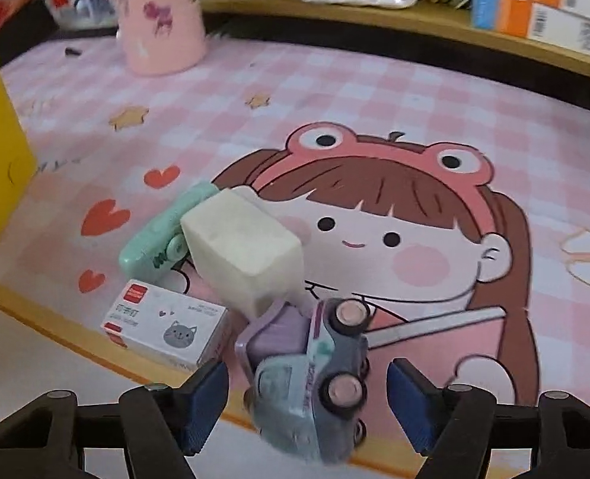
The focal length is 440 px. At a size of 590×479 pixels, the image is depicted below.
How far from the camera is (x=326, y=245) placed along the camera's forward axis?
0.766 ft

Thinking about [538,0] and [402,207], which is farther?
[538,0]

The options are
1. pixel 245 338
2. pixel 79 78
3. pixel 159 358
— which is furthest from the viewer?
pixel 79 78

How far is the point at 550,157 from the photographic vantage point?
284 millimetres

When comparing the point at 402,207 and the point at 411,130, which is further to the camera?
the point at 411,130

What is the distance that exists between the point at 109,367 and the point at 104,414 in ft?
0.385

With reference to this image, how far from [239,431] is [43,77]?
495mm

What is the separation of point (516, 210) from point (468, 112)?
11.7cm

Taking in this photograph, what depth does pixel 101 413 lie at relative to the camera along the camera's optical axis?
8.3 centimetres

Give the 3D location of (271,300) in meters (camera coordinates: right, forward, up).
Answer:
(-0.010, 0.184, -0.026)

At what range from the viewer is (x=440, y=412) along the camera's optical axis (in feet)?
0.297

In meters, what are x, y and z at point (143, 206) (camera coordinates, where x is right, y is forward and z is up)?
(-0.094, 0.265, 0.021)

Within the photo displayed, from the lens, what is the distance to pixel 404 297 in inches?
8.15

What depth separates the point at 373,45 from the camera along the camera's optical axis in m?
0.425

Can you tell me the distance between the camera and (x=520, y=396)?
0.166 m

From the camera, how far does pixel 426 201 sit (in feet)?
0.836

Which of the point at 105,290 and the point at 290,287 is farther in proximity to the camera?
the point at 105,290

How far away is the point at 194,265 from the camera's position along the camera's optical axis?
0.713ft

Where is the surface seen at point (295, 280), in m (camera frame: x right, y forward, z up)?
(0.000, 0.189, -0.017)

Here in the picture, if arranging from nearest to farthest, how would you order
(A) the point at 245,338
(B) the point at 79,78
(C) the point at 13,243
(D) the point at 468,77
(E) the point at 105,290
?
(A) the point at 245,338
(E) the point at 105,290
(C) the point at 13,243
(D) the point at 468,77
(B) the point at 79,78

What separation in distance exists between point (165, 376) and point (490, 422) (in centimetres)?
14.7

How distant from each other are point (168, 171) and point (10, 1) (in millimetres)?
593

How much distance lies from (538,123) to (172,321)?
315 mm
